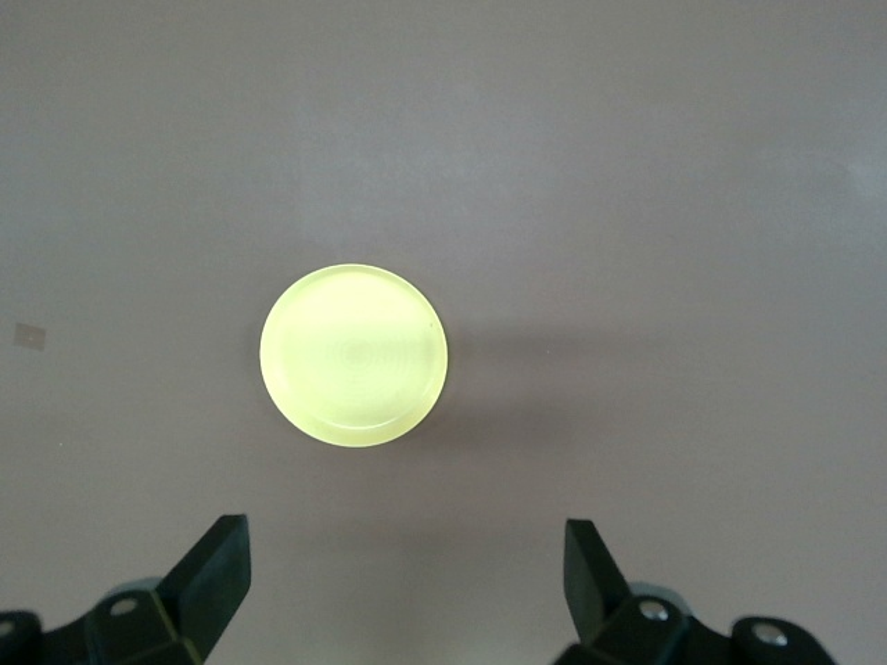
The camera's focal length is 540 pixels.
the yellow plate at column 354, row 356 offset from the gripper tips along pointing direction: 0.385 metres
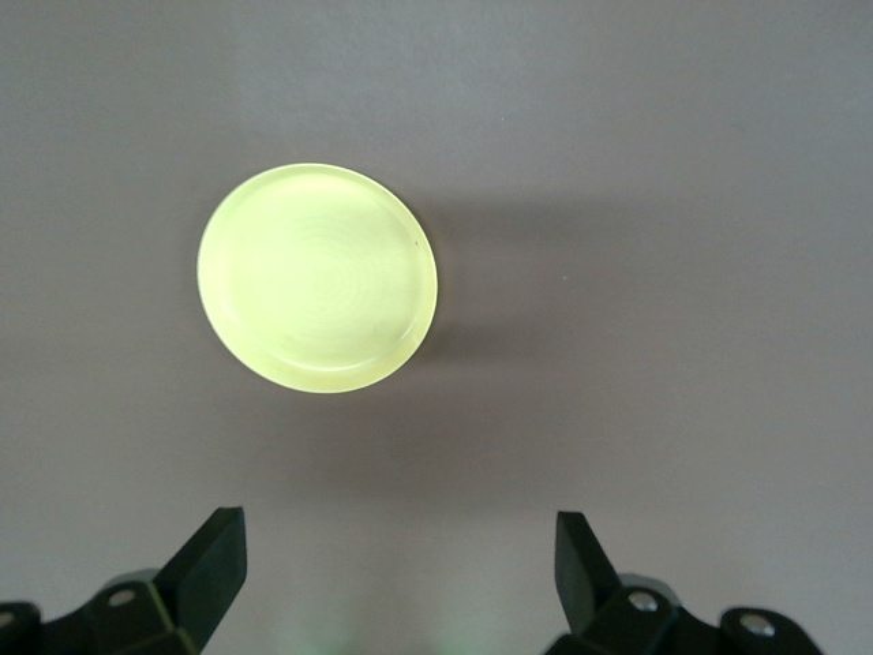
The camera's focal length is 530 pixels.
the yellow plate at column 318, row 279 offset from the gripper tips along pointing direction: 0.272 metres
